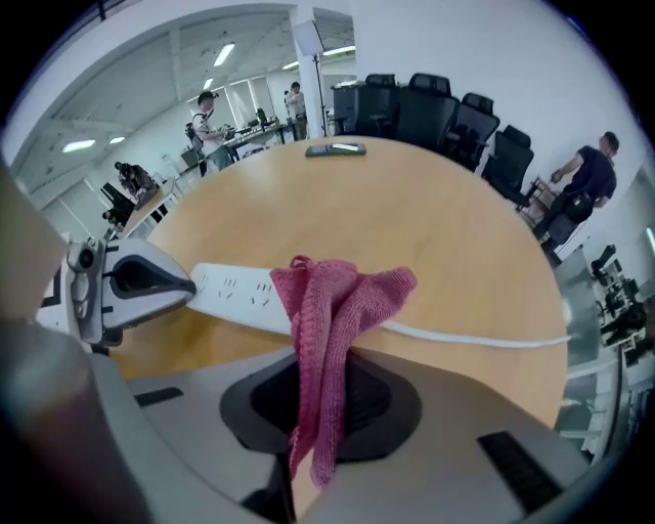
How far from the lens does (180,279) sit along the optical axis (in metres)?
0.131

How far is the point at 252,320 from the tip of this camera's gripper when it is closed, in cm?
7.9

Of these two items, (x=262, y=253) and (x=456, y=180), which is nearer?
(x=262, y=253)

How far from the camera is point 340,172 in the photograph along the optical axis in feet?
1.009

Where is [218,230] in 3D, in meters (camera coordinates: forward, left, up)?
(0.243, 0.190, 0.066)

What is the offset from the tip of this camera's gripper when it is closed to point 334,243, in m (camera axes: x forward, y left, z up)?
(0.095, -0.019, 0.085)

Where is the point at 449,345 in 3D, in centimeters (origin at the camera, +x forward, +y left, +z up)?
(12.7, -13.1, -8.2)

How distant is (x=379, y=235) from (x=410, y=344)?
139 millimetres

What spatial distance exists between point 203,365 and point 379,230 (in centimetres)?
27.6

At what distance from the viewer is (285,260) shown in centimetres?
19.2

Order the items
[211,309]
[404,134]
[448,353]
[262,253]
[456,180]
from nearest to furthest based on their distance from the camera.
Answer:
1. [448,353]
2. [211,309]
3. [262,253]
4. [456,180]
5. [404,134]

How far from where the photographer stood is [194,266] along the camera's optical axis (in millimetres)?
202

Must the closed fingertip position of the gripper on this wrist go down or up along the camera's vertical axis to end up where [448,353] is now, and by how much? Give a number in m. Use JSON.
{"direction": "down", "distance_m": 0.036}

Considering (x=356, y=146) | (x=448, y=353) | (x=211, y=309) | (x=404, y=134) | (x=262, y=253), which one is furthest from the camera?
(x=404, y=134)

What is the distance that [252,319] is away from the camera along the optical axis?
0.147m

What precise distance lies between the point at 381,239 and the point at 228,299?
8.05 inches

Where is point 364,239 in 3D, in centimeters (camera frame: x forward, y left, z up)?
(20.1, -5.3, 3.7)

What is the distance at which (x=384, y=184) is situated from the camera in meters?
0.273

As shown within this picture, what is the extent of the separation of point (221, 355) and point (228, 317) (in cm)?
4.2

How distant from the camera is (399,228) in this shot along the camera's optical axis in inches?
8.24

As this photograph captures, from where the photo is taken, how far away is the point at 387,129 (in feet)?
3.655

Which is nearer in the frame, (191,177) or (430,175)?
(430,175)

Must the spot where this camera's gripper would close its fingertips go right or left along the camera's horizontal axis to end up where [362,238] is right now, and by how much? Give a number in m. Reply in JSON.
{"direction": "right", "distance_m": 0.058}

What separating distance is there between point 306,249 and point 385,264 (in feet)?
0.330

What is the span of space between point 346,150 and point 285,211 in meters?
0.280

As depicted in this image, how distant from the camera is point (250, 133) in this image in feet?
5.997

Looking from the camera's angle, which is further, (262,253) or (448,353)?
(262,253)
